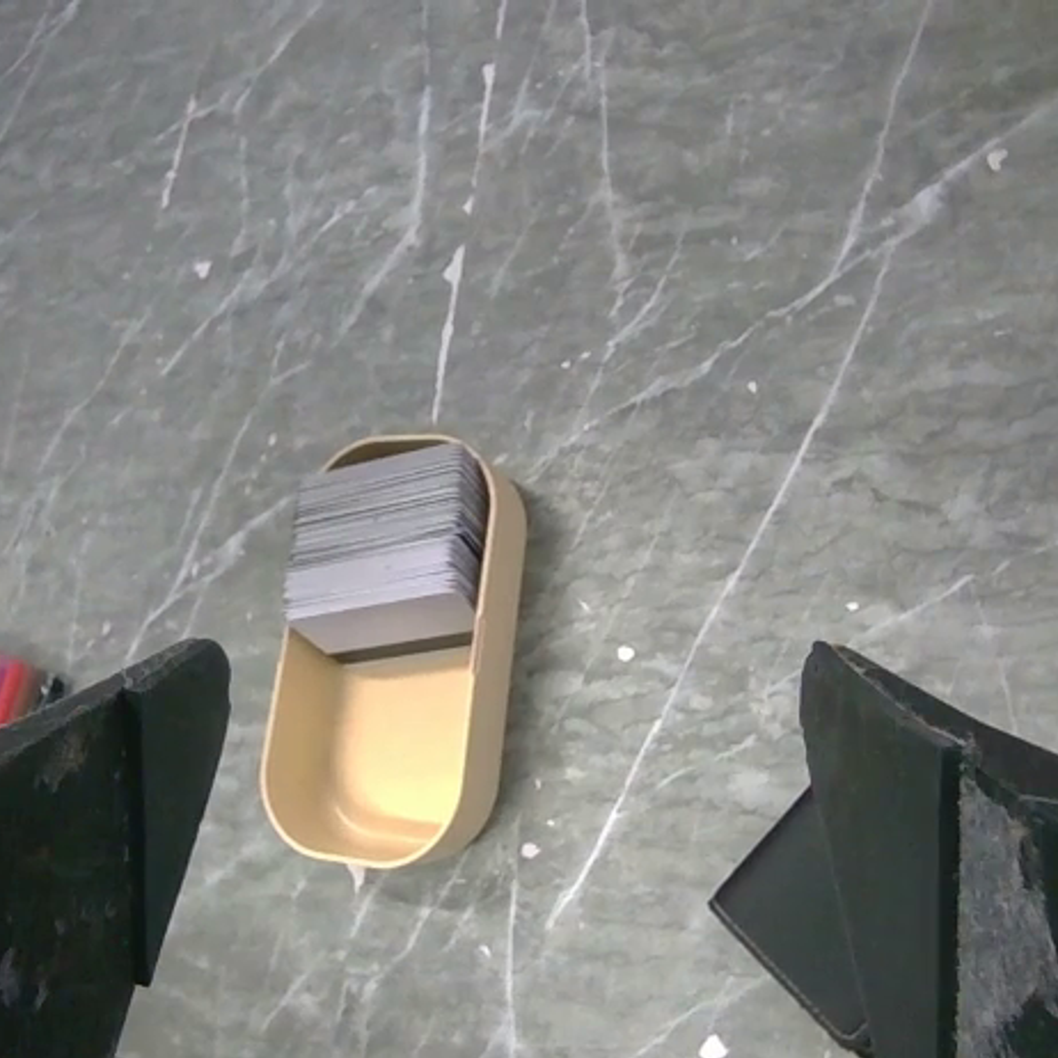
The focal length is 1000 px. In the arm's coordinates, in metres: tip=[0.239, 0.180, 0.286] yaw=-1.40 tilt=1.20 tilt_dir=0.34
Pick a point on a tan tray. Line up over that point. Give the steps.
Tan tray: at (385, 727)
Where the gripper would land: (812, 781)
Offset right in the image ≈ -0.195 m
Offset up in the image ≈ 0.029 m
Image right, in the arm's axes = (cos(yaw), sin(yaw)) = (cos(-1.40), sin(-1.40)) = (0.170, -0.985)
Image up, in the arm's axes = (-sin(yaw), cos(yaw)) = (0.985, 0.170)
Move = offset right × image right + offset up × image up = -0.195 × (0.170, -0.985) + 0.029 × (0.985, 0.170) = (-0.005, 0.197) m
New position = tip + move = (0.239, 0.180) + (-0.005, 0.197) = (0.234, 0.377) m
Distance to move = √((-0.005)² + 0.197²) = 0.197 m
Lined up before the move (within 0.02 m)? 0.197 ≥ 0.02, so no
